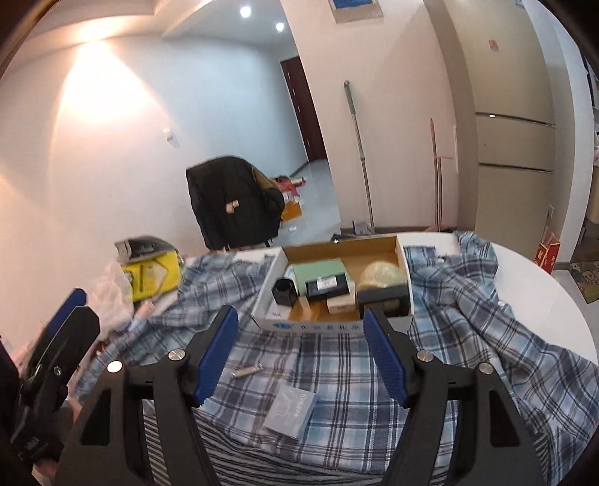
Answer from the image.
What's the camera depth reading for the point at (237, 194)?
1.45 m

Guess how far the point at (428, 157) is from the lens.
1.26 m

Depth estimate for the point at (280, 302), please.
0.37 m

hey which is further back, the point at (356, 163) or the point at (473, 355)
the point at (356, 163)

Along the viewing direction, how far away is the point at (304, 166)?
4.17 m

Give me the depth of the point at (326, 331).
0.32 m

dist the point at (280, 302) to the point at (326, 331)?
0.09 m

